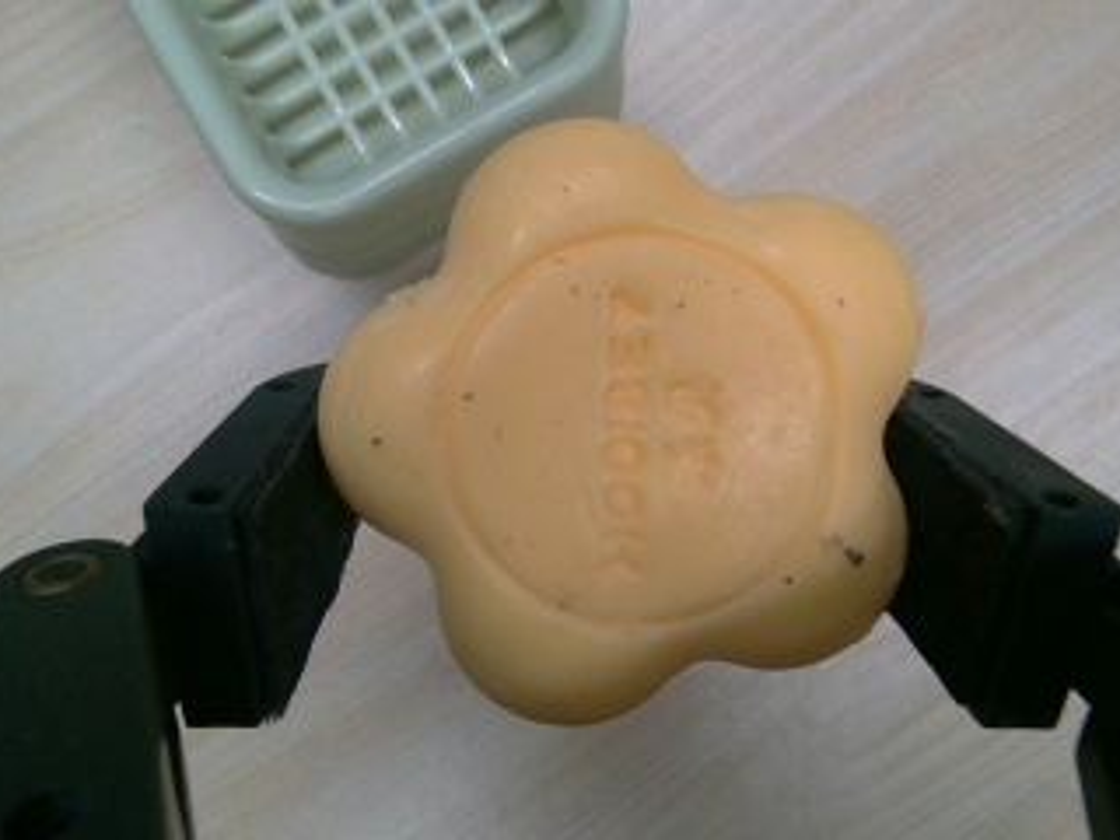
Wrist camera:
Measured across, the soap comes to 6.0 cm.
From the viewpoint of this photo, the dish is 15.6 cm away.
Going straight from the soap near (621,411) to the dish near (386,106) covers 11.2 cm.
